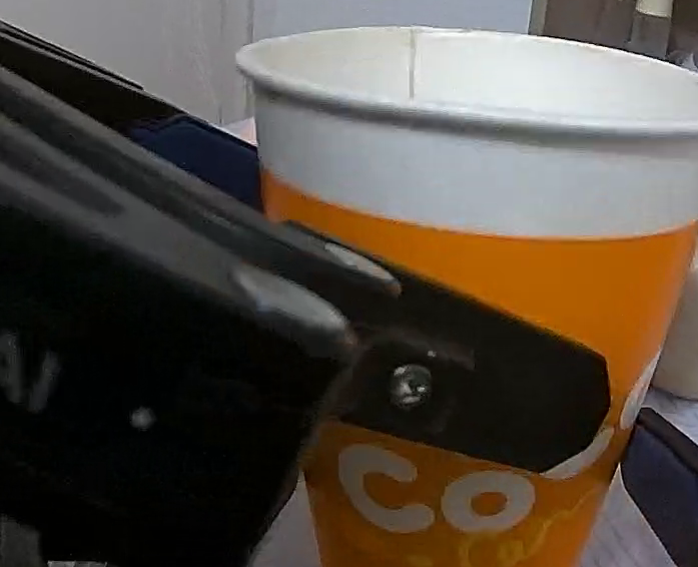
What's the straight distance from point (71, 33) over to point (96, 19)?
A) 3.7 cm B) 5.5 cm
B
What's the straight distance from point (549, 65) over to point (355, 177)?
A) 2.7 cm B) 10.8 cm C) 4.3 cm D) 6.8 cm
D
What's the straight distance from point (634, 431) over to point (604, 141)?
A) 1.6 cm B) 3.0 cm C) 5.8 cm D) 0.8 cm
C
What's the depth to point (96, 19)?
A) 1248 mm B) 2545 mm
A
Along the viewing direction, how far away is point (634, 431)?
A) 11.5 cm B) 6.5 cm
A
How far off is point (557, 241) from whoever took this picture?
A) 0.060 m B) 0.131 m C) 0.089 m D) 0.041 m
C
